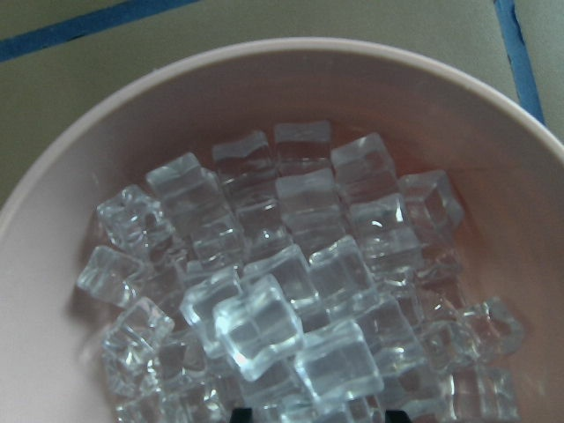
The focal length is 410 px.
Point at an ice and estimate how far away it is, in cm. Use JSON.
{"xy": [259, 330], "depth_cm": 14.7}
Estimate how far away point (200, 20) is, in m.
0.203
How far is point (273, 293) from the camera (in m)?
0.149
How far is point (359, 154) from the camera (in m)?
0.159
